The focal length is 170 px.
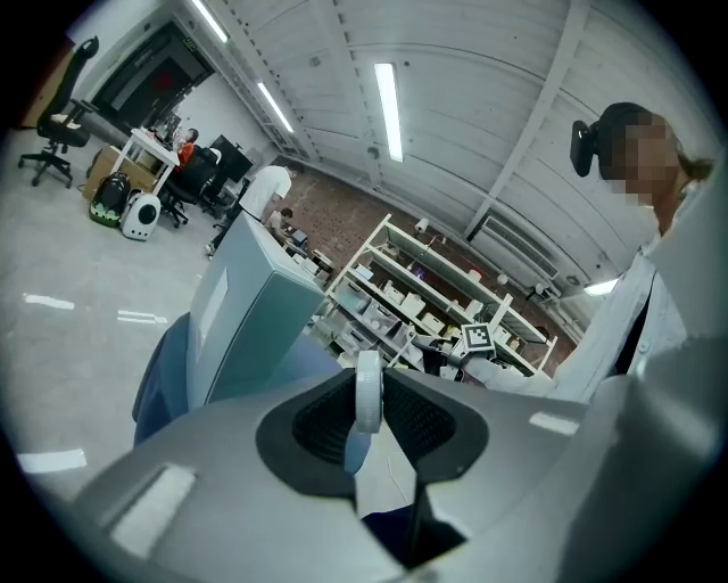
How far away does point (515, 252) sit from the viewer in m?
2.068

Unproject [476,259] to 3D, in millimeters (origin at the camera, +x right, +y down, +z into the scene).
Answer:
(1847, -472, 2598)

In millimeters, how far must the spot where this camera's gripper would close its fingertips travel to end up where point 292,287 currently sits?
87

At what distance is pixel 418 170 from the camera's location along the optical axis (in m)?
2.367

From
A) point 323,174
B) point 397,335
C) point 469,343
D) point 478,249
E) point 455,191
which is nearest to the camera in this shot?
point 469,343

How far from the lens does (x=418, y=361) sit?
6.125 feet

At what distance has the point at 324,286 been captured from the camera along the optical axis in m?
2.955

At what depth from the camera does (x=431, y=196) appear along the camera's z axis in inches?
105.24

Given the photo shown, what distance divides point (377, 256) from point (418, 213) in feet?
4.058

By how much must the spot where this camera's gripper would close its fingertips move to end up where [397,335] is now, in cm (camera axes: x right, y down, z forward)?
(34.1, 49.6, 177.6)

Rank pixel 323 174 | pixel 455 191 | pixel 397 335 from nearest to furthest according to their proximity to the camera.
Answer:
pixel 397 335, pixel 455 191, pixel 323 174

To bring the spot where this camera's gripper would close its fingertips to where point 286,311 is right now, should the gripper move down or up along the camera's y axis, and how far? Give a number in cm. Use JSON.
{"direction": "up", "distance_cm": 3.3}

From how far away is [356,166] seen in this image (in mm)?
3274

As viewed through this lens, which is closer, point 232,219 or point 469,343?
point 469,343

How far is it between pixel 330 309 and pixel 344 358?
1.128 m

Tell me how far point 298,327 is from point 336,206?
3667 mm

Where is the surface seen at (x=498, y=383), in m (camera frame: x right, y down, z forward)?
(0.258, 0.189, 0.260)

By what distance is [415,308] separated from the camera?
2.130 m

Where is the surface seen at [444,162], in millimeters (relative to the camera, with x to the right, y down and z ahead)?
(1042, -1680, 1894)

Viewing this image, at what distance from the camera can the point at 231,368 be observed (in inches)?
4.65

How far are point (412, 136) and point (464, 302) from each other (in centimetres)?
249.4

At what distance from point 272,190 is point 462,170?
2.410 m

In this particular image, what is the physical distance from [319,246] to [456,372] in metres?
3.231

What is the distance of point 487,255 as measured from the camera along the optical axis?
2596mm

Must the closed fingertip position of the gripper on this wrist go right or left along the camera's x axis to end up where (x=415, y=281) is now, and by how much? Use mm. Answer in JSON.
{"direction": "right", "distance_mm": 615}

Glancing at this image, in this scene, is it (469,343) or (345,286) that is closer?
(469,343)

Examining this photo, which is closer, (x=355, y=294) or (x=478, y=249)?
(x=355, y=294)
